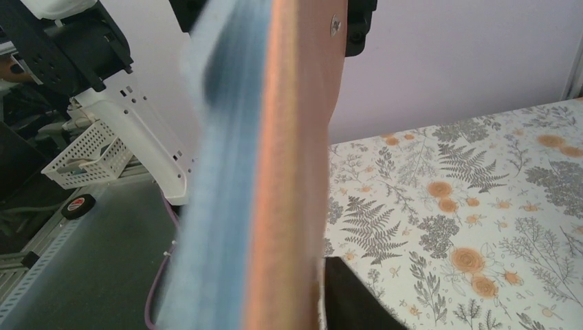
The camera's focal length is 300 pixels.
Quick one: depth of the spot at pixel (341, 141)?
The depth is 76.9 cm.
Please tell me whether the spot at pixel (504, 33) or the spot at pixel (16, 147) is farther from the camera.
The spot at pixel (16, 147) sits farther back.
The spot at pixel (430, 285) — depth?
About 40.6 cm.
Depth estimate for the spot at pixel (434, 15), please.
57.6 cm or so.
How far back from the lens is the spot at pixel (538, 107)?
The spot at pixel (538, 107) sits about 63.0 cm away.
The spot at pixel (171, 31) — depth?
61.8 cm or so.
